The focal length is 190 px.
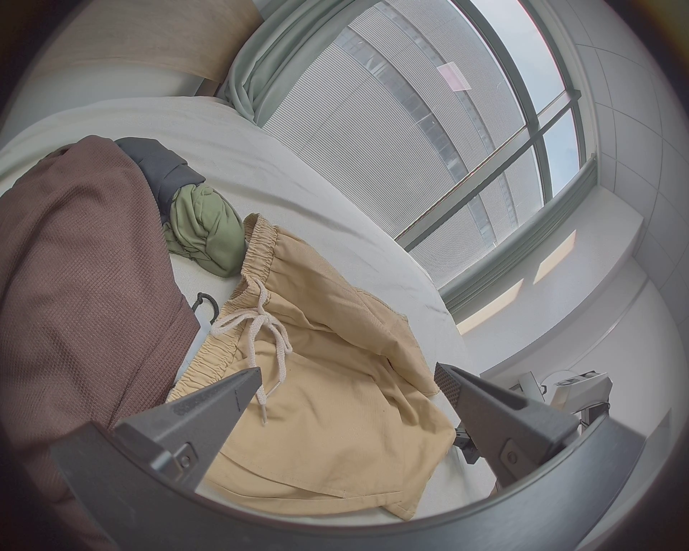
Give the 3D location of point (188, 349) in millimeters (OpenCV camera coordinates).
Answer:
(-130, 62, 122)

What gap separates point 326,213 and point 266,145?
41.0 centimetres

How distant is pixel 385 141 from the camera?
1013 millimetres

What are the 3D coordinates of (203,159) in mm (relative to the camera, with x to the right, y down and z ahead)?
(-285, -235, 281)

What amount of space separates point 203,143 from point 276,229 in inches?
14.22

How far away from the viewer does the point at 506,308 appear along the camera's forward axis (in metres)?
1.55

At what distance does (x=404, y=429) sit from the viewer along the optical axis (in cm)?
24.2

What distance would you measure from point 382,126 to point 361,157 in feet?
0.79

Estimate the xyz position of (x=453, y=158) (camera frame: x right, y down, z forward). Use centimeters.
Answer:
(80.8, -86.8, 110.6)

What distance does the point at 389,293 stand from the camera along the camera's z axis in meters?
0.55

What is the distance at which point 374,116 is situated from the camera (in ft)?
2.96

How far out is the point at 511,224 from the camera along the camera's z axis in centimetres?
140.1

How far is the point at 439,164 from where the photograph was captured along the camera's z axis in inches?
44.81

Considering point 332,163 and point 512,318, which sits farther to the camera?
point 512,318

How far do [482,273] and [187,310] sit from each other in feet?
6.96

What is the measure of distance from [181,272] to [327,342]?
19.4cm

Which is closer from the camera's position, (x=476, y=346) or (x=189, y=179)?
(x=189, y=179)

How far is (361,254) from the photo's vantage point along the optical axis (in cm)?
58.3

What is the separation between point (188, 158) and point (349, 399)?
0.48 metres

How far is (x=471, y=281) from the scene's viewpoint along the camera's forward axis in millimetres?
1664

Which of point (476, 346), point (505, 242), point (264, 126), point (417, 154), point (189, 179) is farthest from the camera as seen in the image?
point (476, 346)

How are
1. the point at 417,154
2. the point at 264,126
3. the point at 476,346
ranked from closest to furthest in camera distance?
1. the point at 264,126
2. the point at 417,154
3. the point at 476,346

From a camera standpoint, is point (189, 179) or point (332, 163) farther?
point (332, 163)
